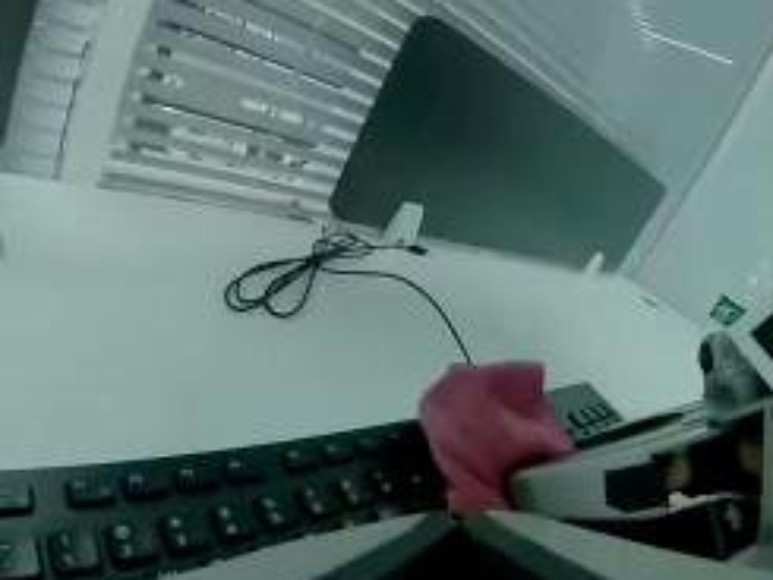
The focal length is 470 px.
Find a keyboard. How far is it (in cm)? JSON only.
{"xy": [187, 505], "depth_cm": 15.5}
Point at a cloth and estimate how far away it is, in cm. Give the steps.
Position in the image: (487, 423)
Edges: (433, 453), (553, 412)
Apparent size = √((553 - 433)² + (453 - 412)²) = 127 px
Physical size ≈ 6.6 cm
Distance = focal length × physical size / apparent size = 470 × 6.6 / 127 = 24.4 cm
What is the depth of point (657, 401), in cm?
53.6
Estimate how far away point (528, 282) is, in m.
0.730
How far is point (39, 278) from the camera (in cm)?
23.3
